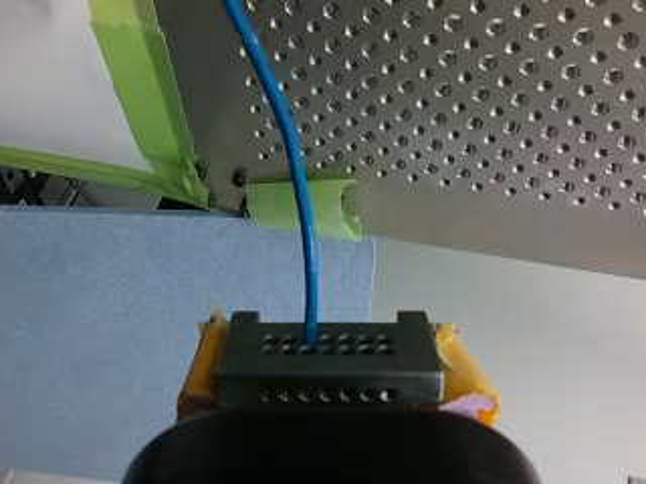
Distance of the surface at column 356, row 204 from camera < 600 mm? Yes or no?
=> yes
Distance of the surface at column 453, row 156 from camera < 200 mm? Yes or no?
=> no
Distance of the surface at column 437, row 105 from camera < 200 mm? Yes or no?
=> no
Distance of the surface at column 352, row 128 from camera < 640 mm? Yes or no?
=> yes
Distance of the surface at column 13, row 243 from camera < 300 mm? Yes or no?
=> no
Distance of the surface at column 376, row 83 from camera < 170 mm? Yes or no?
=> no
